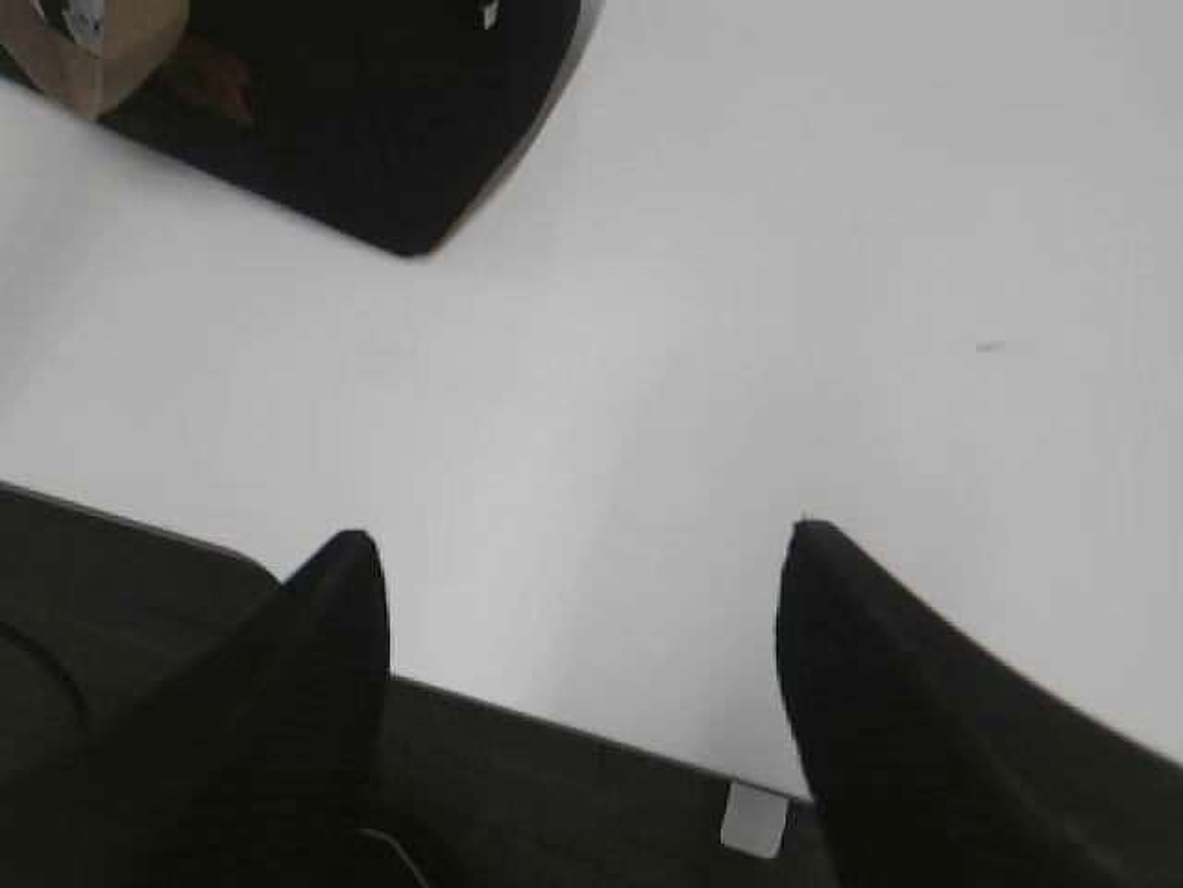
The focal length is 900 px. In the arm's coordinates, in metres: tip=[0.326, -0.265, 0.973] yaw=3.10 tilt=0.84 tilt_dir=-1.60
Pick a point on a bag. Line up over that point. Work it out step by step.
Bag: at (104, 69)
Going straight down, the gripper lands at: (582, 732)
Gap right in the picture: about -0.159 m
Gap up in the picture: about 0.204 m
Picture right, in the arm's axes = (cos(yaw), sin(yaw)) = (cos(3.10), sin(3.10)) = (-0.999, 0.042)
Picture up, in the arm's axes = (-sin(yaw), cos(yaw)) = (-0.042, -0.999)
Move = gap right * picture right + gap up * picture up = -0.159 * (-0.999, 0.042) + 0.204 * (-0.042, -0.999) = (0.150, -0.210) m
Goal = tip + move = (0.326, -0.265) + (0.150, -0.210) = (0.476, -0.475) m
Length of the move = sqrt(0.150^2 + (-0.210)^2) = 0.258 m
Lined up before the move (within 0.02 m)? 0.258 >= 0.02, so no
